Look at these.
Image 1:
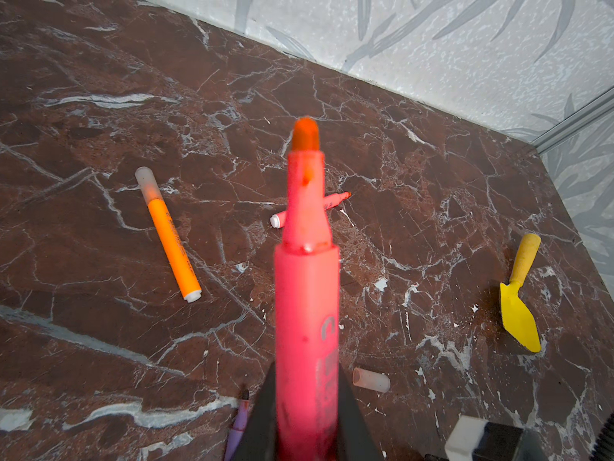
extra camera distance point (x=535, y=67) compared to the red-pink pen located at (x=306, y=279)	479 millimeters.
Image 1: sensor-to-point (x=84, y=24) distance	314 millimeters.
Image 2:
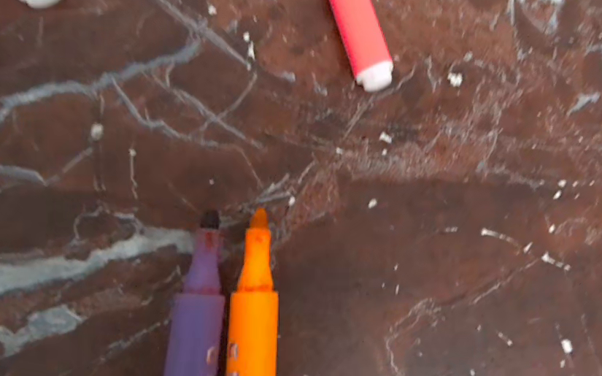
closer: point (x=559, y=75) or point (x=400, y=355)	Point (x=400, y=355).
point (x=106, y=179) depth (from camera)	179 millimeters.
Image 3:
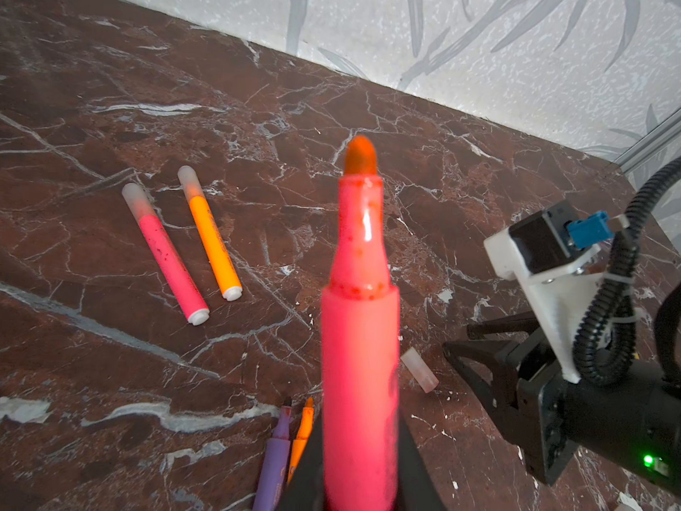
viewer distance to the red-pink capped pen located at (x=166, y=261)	240 millimeters.
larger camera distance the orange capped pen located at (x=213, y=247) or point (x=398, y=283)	Point (x=398, y=283).
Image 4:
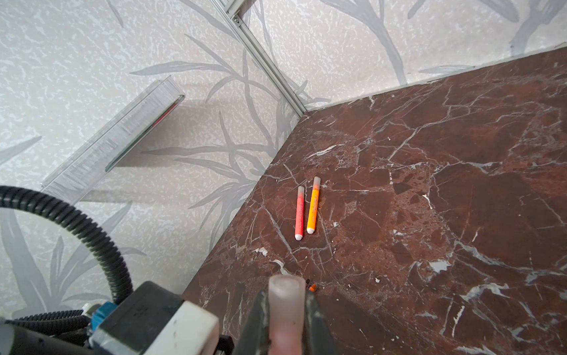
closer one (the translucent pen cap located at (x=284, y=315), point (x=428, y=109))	The translucent pen cap located at (x=284, y=315).
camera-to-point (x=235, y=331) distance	427 millimeters.
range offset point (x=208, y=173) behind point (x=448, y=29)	280 millimeters.
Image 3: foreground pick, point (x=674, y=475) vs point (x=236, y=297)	Point (x=674, y=475).
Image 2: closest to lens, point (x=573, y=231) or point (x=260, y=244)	Point (x=260, y=244).
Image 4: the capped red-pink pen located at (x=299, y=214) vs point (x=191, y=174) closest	The capped red-pink pen located at (x=299, y=214).
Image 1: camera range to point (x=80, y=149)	255 millimeters.
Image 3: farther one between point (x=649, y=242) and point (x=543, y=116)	Point (x=543, y=116).
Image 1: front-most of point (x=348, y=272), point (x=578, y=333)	Point (x=348, y=272).
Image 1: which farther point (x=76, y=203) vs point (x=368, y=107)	Point (x=368, y=107).
